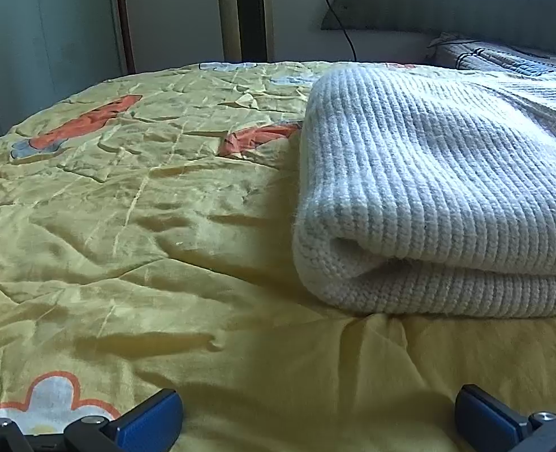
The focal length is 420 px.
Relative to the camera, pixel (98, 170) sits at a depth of 342 millimetres.
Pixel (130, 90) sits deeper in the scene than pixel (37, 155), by 223 millimetres.
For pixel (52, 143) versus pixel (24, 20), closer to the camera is pixel (52, 143).
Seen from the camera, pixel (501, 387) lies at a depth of 136 millimetres.
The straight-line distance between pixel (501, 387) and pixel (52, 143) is 473 millimetres.
